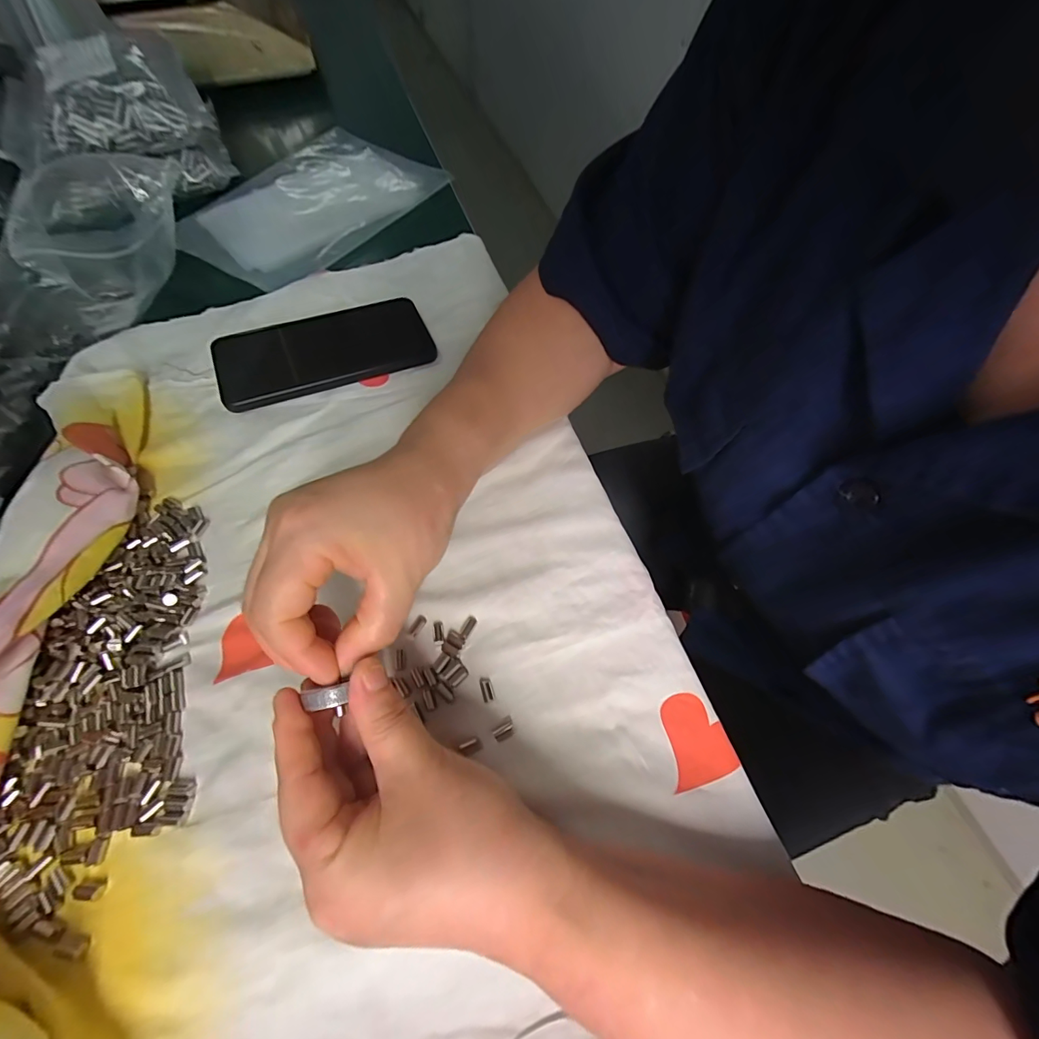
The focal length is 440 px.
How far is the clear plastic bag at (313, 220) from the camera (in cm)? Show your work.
Edge pixels: (177, 248), (449, 180)
Actual size across the view ~ 30.0 cm
Size in pixels = sqrt((449 - 177)**2 + (248 - 180)**2) = 280 px
Distance from the camera = focal length * actual size / size in pixels = 440 * 30.0 / 280 = 47.1 cm
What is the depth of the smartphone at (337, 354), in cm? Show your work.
Edge pixels: (216, 379), (427, 326)
Actual size across the view ~ 17.8 cm
Size in pixels = sqrt((427 - 216)**2 + (379 - 326)**2) = 218 px
Distance from the camera = focal length * actual size / size in pixels = 440 * 17.8 / 218 = 35.9 cm
